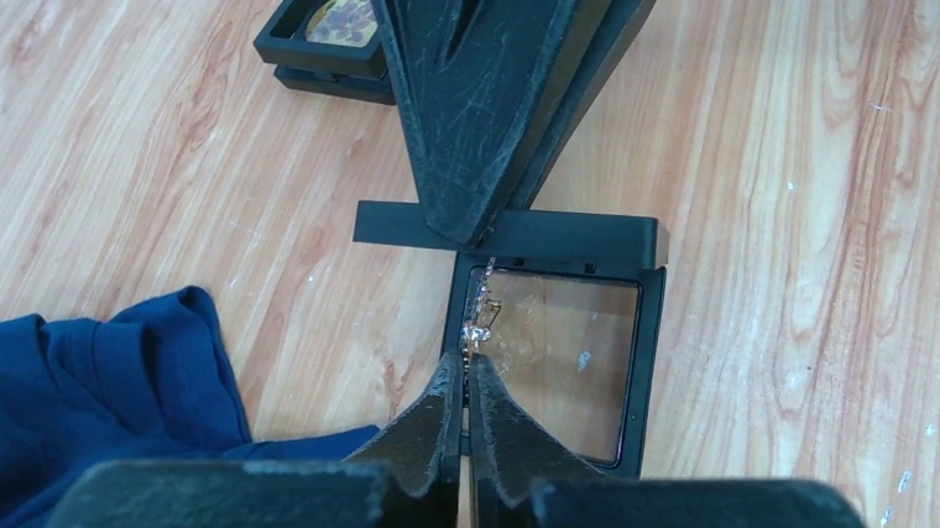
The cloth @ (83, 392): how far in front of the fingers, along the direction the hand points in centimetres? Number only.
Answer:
2.2
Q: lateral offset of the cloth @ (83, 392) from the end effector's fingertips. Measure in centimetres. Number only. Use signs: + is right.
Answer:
-15.3
